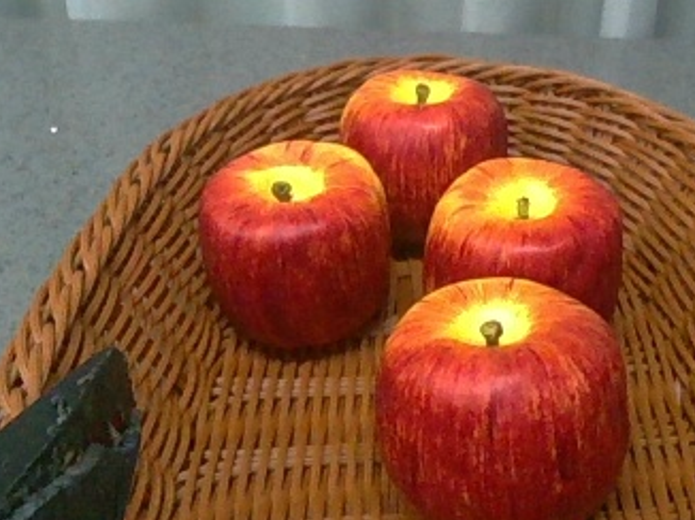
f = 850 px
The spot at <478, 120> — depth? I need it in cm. 33.0 cm
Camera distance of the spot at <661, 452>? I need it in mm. 275 mm
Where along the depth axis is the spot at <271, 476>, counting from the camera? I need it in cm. 27.2 cm
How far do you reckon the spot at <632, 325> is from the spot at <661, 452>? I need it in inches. 2.5 in
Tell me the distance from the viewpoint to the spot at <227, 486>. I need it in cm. 27.0 cm
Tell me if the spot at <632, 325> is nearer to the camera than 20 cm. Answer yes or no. no
